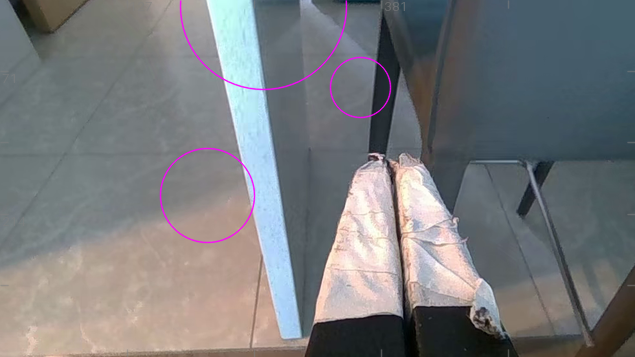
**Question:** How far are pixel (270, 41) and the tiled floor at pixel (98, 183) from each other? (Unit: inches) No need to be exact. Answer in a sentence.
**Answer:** I get 34 inches.

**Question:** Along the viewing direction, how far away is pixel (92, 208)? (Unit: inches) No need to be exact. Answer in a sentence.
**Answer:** It's roughly 43 inches from the lens.

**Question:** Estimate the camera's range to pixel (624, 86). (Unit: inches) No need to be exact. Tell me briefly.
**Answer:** 13 inches from the camera.

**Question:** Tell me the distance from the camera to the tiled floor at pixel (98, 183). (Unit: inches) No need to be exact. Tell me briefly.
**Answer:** Estimated at 45 inches.

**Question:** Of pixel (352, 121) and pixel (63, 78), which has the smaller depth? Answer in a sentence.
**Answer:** Pixel (352, 121) sits closer.

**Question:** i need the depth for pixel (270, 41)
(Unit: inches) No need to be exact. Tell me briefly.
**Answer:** Close to 19 inches.

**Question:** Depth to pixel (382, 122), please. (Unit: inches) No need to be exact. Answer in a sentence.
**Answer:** The camera is 33 inches from pixel (382, 122).

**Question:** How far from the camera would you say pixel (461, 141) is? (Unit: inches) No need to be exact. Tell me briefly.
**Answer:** About 14 inches.

